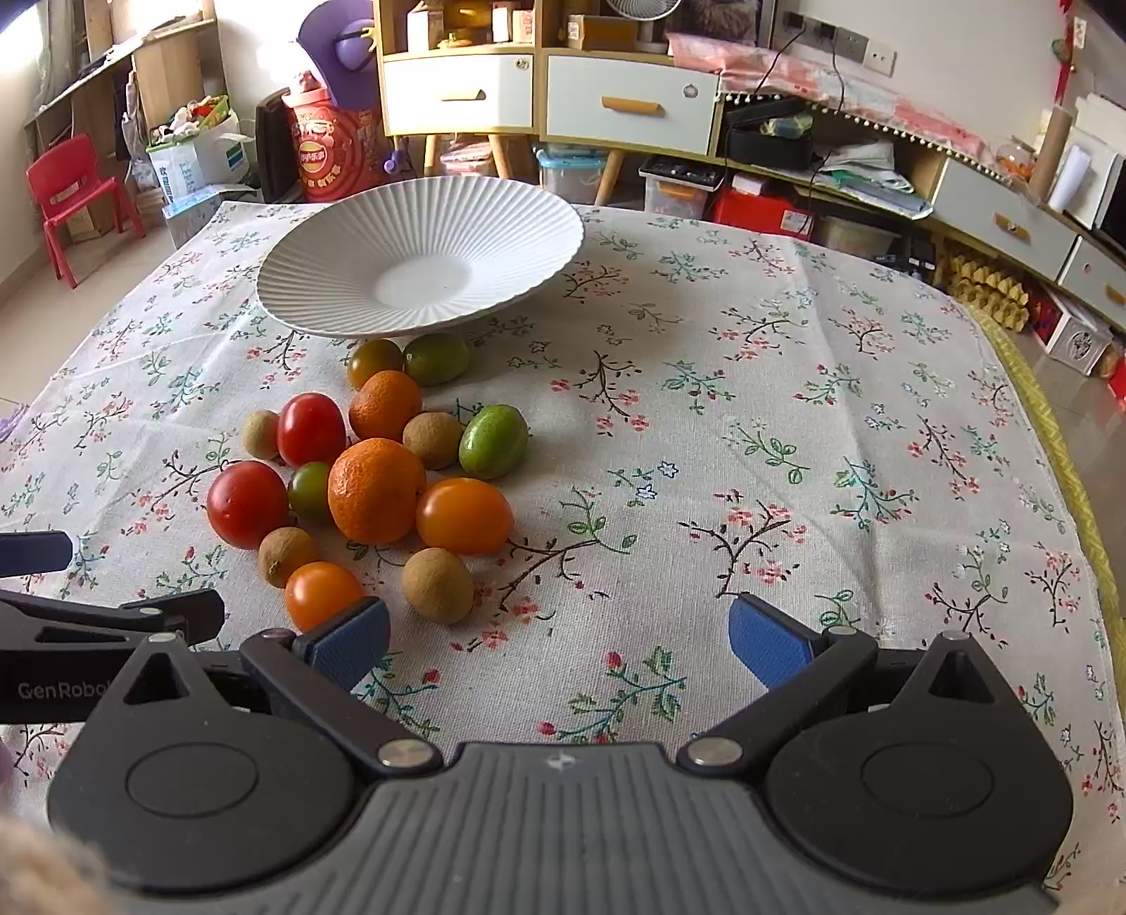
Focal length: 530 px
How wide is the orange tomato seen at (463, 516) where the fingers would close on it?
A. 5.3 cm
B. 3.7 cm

B.

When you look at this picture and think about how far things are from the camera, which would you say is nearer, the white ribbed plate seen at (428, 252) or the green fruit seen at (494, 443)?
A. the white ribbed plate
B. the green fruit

B.

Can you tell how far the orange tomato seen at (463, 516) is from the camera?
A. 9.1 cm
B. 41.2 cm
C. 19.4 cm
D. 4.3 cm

C.

